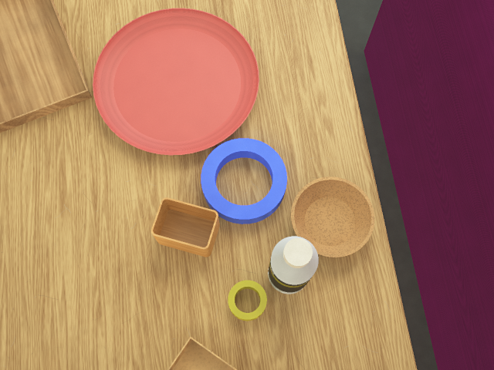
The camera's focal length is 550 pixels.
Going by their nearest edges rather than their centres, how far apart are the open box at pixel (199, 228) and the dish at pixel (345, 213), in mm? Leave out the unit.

92

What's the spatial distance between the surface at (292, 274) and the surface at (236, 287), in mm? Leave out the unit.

106

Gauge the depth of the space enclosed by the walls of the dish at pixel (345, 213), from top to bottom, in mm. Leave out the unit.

25

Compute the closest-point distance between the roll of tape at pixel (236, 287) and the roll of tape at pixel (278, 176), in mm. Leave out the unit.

77

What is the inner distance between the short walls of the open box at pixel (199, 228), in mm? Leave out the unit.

69

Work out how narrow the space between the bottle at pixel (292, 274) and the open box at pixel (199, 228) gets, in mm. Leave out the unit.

76

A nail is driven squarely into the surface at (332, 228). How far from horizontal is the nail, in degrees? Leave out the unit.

90

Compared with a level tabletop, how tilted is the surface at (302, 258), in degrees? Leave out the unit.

0

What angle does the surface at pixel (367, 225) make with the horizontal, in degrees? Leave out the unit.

61

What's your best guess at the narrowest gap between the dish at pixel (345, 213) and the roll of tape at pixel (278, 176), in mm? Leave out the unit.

16

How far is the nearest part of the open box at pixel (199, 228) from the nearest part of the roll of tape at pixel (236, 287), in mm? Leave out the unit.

52

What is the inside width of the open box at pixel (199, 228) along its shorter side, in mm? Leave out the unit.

46

